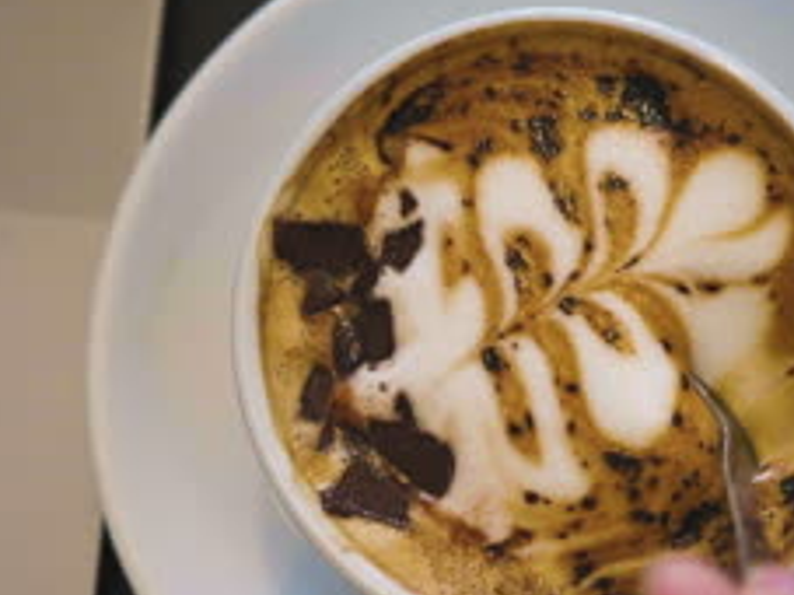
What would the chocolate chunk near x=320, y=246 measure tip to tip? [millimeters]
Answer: I'd guess 15 millimetres.
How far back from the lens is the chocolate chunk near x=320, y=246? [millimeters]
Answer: I'd estimate 294 millimetres.
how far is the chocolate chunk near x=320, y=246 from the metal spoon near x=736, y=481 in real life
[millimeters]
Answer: ~74 millimetres
